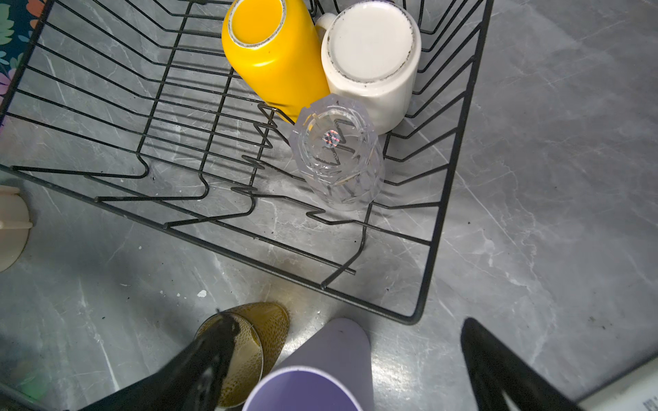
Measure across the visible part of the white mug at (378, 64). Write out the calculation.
True span ≈ 7.5 cm
Edge pixels: (327, 81), (420, 52)
Span in the image = √((420 - 327)² + (81 - 52)²) = 97 px
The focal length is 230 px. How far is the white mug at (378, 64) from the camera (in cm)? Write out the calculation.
Distance = focal length · true span / span in the image = 230 · 7.5 / 97 = 17.8 cm
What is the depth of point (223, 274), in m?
0.30
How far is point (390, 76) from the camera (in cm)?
18.0
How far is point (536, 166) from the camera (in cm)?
24.9
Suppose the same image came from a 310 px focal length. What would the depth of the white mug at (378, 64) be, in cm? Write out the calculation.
Distance = focal length · true span / span in the image = 310 · 7.5 / 97 = 24.0 cm
